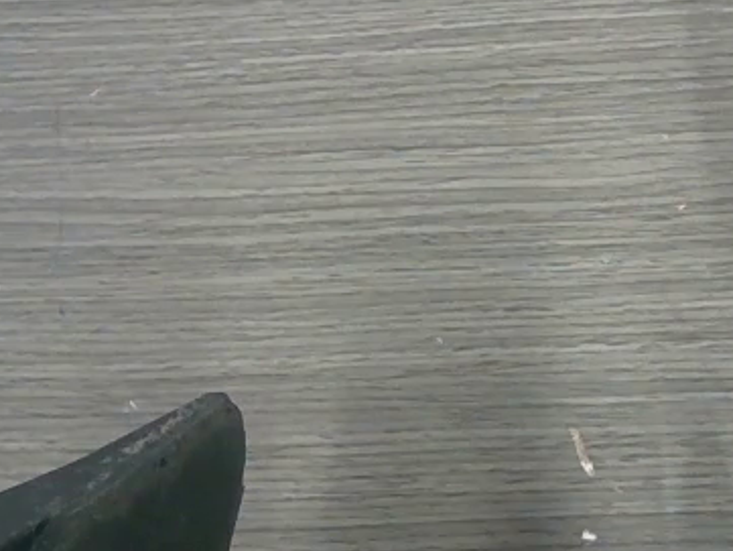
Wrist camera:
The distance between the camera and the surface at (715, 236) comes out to 0.19 metres.
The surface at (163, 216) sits 0.22 metres from the camera.
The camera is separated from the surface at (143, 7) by 0.25 metres.
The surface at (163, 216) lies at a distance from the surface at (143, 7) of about 0.06 metres.
